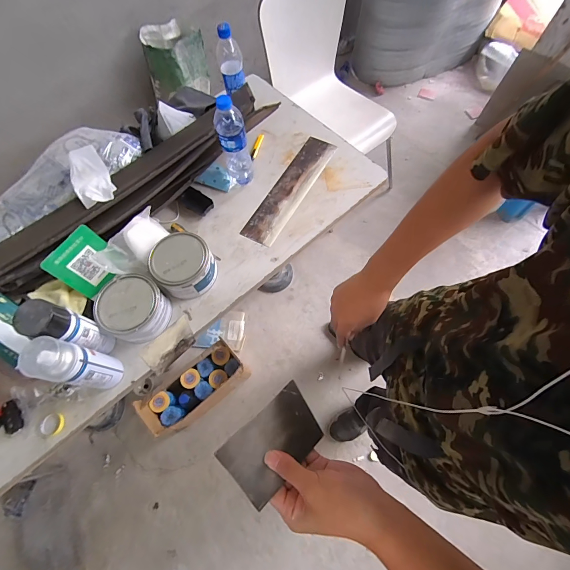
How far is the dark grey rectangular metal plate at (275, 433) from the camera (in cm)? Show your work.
Opposite edges: (235, 481), (311, 411)
True span ≈ 12.1 cm
Apparent span = √((311 - 235)² + (481 - 411)²) = 103 px
Focal length ≈ 320 px
Distance = focal length × true span / apparent span = 320 × 12.1 / 103 = 37.6 cm
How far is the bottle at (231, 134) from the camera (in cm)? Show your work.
Opposite edges: (219, 95), (246, 184)
True span ≈ 22.1 cm
Apparent span = √((246 - 219)² + (184 - 95)²) = 93 px
Distance = focal length × true span / apparent span = 320 × 22.1 / 93 = 76.0 cm
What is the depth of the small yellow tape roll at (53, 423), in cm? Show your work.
Opposite edges: (39, 425), (64, 425)
True span ≈ 5.0 cm
Apparent span = 64 - 39 = 25 px
Distance = focal length × true span / apparent span = 320 × 5.0 / 25 = 64.0 cm
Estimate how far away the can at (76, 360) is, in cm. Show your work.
Opposite edges: (19, 354), (123, 376)
True span ≈ 19.2 cm
Apparent span = √((123 - 19)² + (376 - 354)²) = 106 px
Distance = focal length × true span / apparent span = 320 × 19.2 / 106 = 58.0 cm
